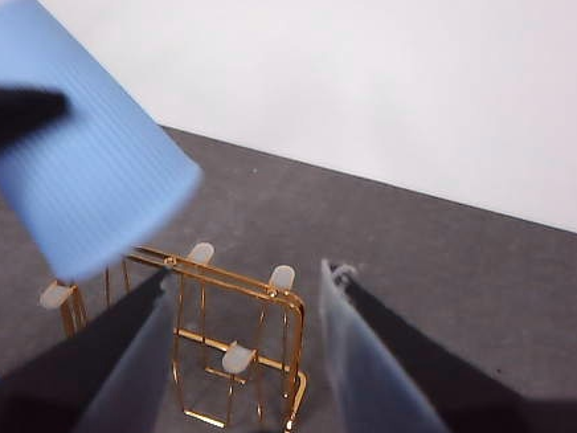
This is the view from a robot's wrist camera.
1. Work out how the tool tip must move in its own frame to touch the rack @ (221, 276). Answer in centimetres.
Left: 2.8 cm, then down: 18.4 cm, then forward: 30.0 cm.
